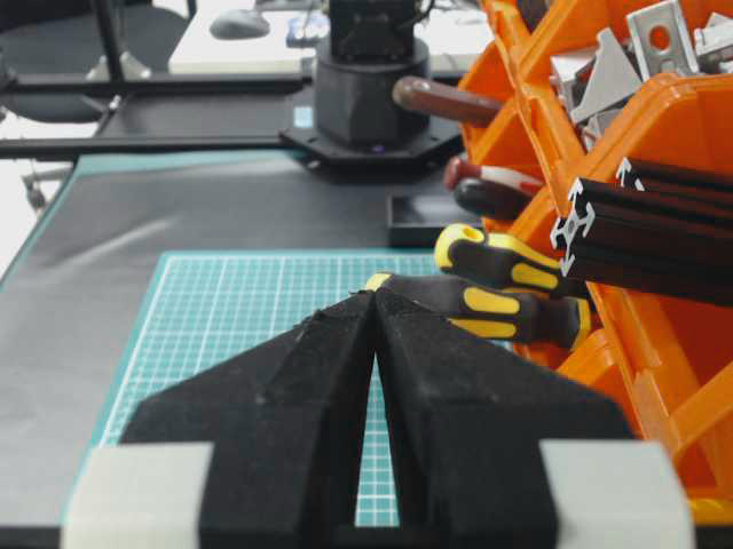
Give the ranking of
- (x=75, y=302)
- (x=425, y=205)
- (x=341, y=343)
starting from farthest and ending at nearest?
(x=425, y=205) > (x=75, y=302) > (x=341, y=343)

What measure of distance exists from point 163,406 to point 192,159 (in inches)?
28.51

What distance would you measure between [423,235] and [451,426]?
0.558m

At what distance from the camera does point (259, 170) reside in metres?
0.756

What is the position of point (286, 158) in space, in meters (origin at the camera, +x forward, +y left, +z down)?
(0.776, 0.079, -0.133)

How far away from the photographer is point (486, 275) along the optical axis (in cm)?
34.3

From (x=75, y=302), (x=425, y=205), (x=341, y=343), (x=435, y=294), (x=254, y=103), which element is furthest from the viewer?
(x=254, y=103)

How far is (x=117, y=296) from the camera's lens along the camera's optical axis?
1.976 ft

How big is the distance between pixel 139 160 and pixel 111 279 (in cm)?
20.4

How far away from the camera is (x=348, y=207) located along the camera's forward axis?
69.8 centimetres

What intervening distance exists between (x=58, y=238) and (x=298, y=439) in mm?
649

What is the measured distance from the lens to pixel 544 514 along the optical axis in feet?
0.217

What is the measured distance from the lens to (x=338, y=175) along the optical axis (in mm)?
747

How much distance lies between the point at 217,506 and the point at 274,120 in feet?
2.653

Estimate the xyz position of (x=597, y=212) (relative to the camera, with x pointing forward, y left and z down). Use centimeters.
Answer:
(19.8, -6.2, -2.0)

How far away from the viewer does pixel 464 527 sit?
66 millimetres

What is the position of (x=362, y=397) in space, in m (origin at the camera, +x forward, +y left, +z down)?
(0.140, 0.000, 0.021)

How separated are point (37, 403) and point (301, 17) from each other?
2.422 ft

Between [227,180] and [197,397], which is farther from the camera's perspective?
[227,180]

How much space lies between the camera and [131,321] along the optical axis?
578 millimetres

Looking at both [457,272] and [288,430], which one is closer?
[288,430]

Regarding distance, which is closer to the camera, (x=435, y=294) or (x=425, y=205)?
(x=435, y=294)

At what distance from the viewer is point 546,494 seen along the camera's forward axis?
6.8 centimetres
